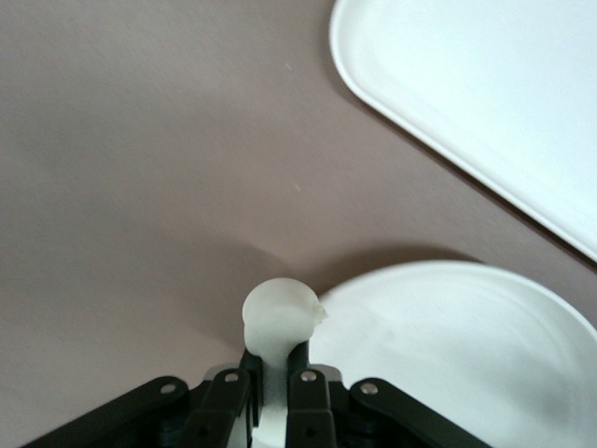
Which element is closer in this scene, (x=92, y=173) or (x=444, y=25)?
(x=444, y=25)

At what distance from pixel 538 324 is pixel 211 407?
0.176 meters

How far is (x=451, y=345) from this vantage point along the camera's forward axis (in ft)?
0.647

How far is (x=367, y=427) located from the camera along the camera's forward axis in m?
0.105

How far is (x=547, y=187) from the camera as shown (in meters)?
0.180

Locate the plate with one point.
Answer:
[458,355]

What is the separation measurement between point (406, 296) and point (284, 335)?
0.268 ft

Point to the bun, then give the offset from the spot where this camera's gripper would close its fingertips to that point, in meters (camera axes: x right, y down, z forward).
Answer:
(278,313), offset (0.002, -0.030, -0.027)

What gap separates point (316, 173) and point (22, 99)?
0.159 m

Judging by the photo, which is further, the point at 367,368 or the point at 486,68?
the point at 367,368

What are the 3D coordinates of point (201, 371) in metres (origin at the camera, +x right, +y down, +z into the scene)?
(-0.059, 0.085, 0.212)

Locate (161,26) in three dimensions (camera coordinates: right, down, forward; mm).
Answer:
(-69, -100, 178)

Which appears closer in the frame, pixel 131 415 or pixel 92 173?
pixel 131 415

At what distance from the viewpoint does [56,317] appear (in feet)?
0.690

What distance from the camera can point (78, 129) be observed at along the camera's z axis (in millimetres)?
189

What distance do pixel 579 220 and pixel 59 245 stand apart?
28.0cm

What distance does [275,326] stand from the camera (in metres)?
0.136

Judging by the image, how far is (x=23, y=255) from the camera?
204mm

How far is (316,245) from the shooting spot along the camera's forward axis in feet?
0.640
